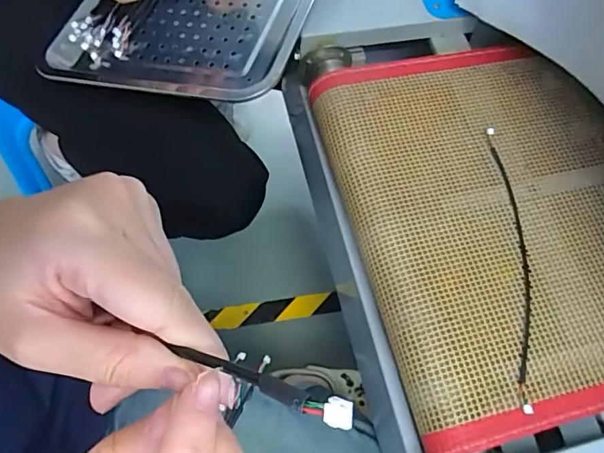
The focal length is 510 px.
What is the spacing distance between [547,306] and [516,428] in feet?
0.379

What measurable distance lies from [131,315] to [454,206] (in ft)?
1.315

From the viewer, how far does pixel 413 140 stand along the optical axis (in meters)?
0.523

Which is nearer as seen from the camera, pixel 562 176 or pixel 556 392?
pixel 556 392

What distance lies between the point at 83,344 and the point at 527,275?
41.4cm

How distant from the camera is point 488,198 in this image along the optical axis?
1.624 feet

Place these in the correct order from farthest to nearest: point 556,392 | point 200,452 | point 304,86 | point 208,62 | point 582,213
point 304,86 → point 208,62 → point 582,213 → point 556,392 → point 200,452

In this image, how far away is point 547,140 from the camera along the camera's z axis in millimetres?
534

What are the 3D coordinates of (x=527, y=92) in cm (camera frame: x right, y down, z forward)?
(25.3, -15.0, 56.0)

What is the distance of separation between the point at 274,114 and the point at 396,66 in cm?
60.3

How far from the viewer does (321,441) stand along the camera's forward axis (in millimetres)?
524

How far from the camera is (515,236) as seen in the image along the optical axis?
1.574ft

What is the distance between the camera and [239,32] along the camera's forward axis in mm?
565

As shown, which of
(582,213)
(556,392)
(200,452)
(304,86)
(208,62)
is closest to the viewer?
(200,452)

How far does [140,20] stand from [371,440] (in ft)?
1.811

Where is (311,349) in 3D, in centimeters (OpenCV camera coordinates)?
(1.9, 24.2, 100.1)

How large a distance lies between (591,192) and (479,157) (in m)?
0.122

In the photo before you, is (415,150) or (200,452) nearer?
(200,452)

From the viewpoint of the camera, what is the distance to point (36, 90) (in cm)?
65.0

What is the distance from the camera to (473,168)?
20.11 inches

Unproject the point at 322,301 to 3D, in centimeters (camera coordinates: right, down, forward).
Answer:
(4.2, 15.5, 104.8)

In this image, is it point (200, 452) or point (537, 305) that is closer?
point (200, 452)

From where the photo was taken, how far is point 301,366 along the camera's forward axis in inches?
38.46
